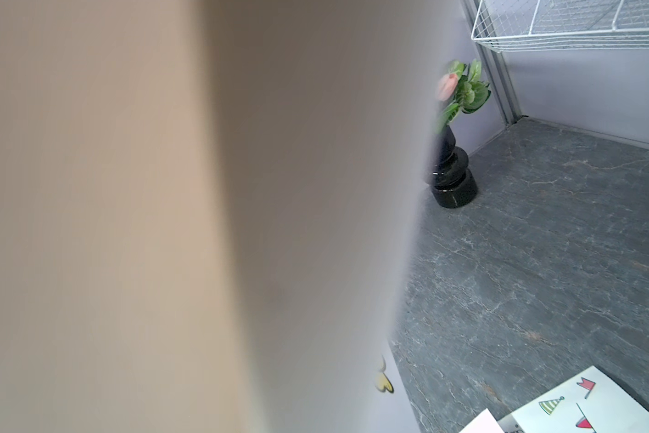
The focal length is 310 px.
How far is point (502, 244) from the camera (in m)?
0.577
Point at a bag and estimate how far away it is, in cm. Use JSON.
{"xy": [582, 432], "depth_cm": 35.5}
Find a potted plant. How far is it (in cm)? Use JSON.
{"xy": [462, 92], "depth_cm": 55.9}
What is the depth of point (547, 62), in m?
0.645
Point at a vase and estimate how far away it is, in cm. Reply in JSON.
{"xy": [453, 185], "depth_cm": 68.1}
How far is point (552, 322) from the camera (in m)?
0.448
